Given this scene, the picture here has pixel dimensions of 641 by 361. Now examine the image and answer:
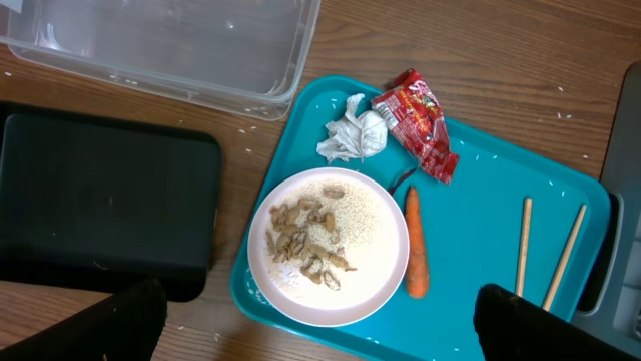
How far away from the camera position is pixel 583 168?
41.0cm

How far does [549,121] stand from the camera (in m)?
0.405

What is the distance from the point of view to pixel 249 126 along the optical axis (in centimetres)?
38.4

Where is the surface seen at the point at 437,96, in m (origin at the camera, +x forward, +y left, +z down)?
(0.396, -0.141, -0.103)

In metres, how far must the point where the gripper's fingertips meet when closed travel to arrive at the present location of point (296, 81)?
0.224

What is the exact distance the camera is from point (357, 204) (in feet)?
1.255

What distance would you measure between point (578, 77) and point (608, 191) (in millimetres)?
146

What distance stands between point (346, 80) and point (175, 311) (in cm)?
34.1

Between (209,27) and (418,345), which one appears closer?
(209,27)

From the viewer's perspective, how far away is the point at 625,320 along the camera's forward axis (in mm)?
356

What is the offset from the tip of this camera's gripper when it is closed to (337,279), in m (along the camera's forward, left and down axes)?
(0.295, -0.019, 0.083)

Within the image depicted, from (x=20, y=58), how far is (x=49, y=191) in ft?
0.499

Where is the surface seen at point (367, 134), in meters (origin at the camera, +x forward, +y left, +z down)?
(0.361, -0.050, -0.051)

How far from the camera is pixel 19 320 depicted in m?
0.379

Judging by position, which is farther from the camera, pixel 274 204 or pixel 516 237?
pixel 516 237

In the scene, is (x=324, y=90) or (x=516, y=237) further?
(x=516, y=237)

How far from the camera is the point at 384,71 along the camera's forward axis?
1.282 feet

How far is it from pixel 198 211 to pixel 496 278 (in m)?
0.376

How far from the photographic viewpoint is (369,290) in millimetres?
392

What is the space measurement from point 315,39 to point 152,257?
322 mm

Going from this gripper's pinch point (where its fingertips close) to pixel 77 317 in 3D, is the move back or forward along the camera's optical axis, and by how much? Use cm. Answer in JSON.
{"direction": "back", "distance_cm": 2.8}

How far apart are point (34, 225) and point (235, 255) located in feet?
0.768

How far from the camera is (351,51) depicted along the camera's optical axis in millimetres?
388

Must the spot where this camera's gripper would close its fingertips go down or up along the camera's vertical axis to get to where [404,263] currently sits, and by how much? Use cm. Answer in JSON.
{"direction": "down", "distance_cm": 6.1}

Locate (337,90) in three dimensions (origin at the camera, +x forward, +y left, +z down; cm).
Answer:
(38.3, -1.8, -10.7)
